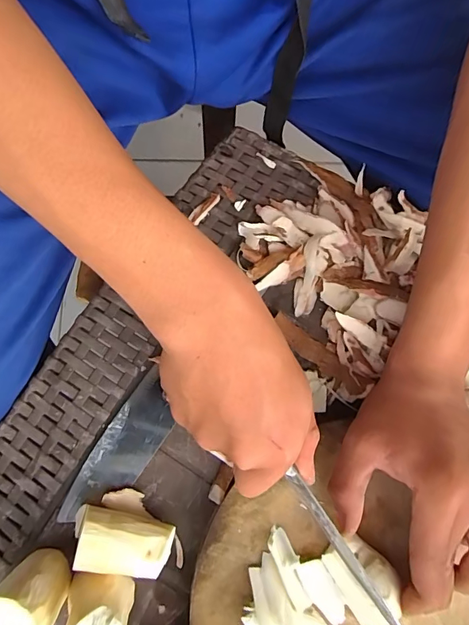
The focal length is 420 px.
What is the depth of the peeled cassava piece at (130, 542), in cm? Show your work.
Edges: (75, 533), (172, 544)
Real span ≈ 6.0 cm
Span in the image = √((172 − 75)² + (544 − 533)²) = 98 px
Depth = focal length × real span ÷ span in the image = 420 × 6.0 ÷ 98 = 25.7 cm
